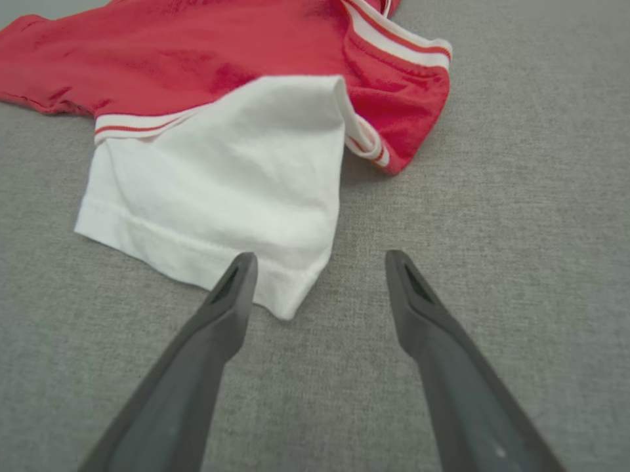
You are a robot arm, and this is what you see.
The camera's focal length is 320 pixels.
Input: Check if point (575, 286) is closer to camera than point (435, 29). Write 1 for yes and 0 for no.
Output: 1
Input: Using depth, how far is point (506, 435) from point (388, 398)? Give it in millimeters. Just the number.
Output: 52
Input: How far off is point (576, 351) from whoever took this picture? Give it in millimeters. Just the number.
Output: 105
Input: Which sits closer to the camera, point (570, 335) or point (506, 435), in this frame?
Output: point (506, 435)
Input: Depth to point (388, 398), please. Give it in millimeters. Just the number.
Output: 104
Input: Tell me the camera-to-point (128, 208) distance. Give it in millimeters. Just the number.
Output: 140
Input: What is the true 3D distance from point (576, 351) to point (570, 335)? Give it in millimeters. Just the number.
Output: 5
